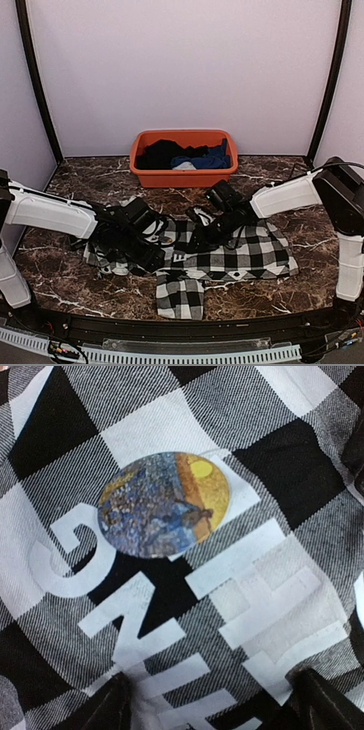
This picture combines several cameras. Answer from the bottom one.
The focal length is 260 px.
With the gripper as reference, the brooch at column 164, row 504 sits to the left.
The distance from the camera to the brooch at column 164, row 504 comes out to 9.0 cm.
In the gripper's frame, the brooch at column 164, row 504 sits relative to its pointing line, up or down, at 6.5 cm up.
